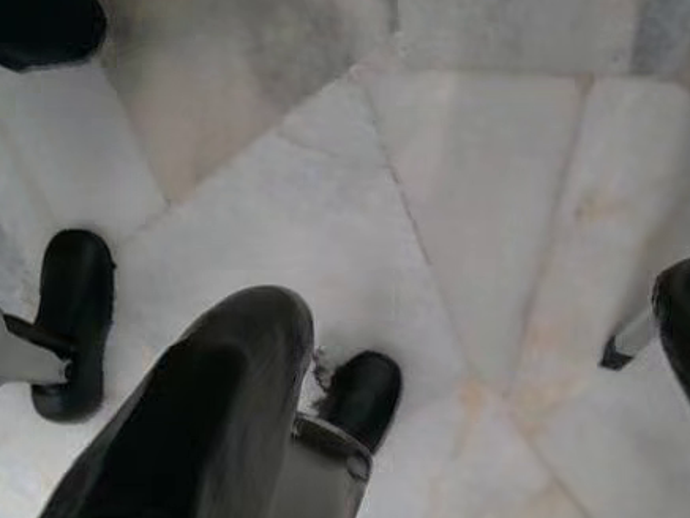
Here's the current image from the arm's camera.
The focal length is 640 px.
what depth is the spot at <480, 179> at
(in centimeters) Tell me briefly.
Around 61.6 centimeters.
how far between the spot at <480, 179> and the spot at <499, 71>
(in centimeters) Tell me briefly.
Somewhere around 10.4 centimeters.
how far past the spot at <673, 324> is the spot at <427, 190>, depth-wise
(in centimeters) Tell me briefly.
Around 52.7 centimeters deeper.
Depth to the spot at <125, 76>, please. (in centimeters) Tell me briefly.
Estimated at 63.3 centimeters.
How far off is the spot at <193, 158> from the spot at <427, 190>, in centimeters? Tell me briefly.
Close to 22.8 centimeters.
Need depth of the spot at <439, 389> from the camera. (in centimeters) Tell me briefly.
Around 62.6 centimeters.
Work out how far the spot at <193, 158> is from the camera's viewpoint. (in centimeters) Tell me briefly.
About 63.3 centimeters.
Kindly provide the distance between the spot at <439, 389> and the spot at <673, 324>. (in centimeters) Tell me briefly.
Approximately 54.9 centimeters.
